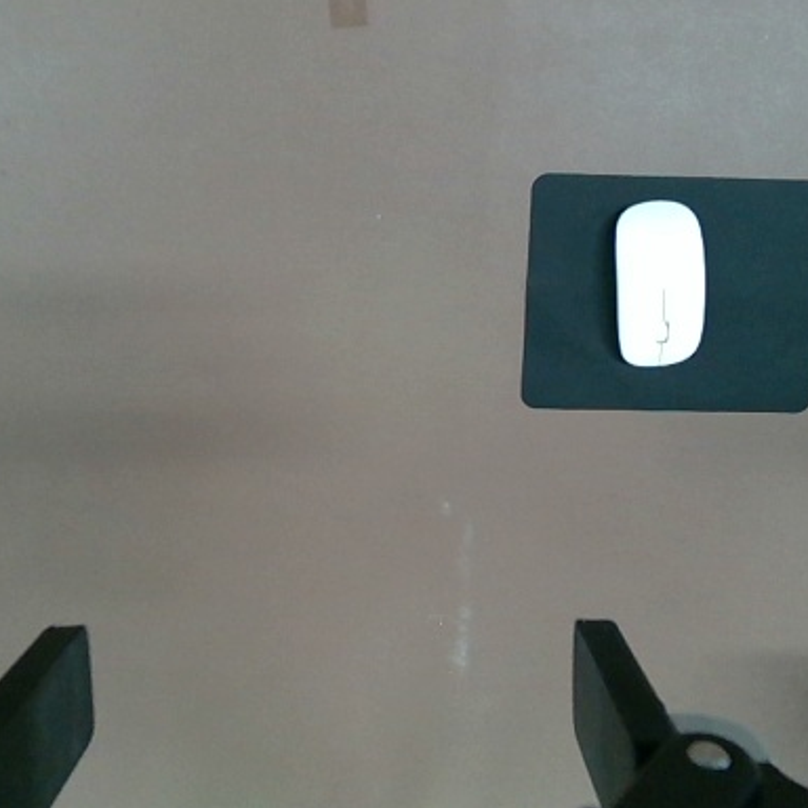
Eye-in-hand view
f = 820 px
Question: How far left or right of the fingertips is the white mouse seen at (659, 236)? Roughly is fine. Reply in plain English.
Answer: The left/right gap between the gripper fingers and the white mouse seen at (659, 236) measures 19 centimetres right.

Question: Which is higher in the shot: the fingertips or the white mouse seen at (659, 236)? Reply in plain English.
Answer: The white mouse seen at (659, 236) is higher in the shot.

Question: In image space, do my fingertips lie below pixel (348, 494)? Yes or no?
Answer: Yes.

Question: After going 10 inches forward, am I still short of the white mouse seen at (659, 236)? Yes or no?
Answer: Yes

